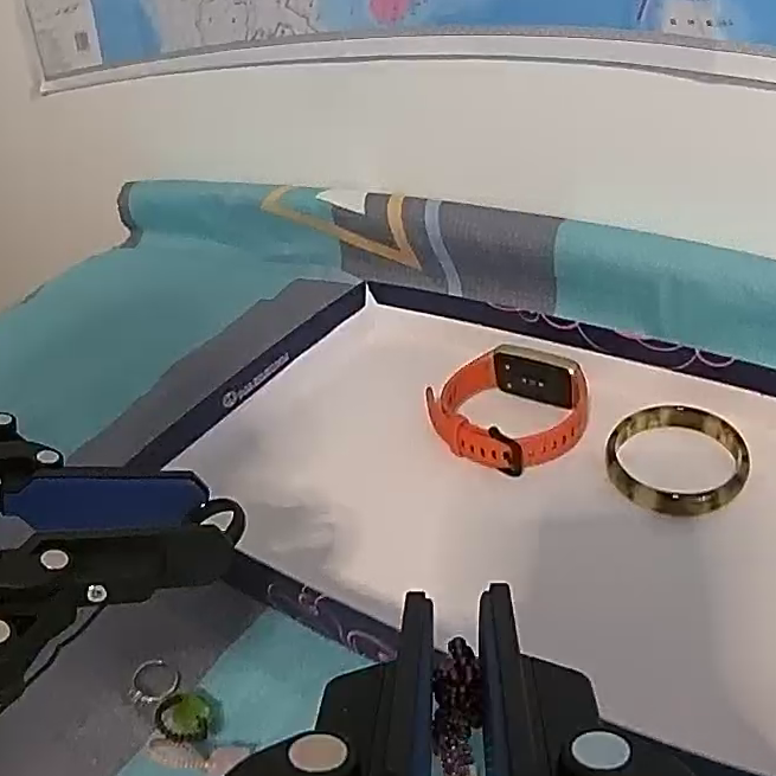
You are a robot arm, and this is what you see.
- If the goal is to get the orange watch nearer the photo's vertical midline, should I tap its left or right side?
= right
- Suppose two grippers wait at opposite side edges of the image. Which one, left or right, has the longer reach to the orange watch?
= left
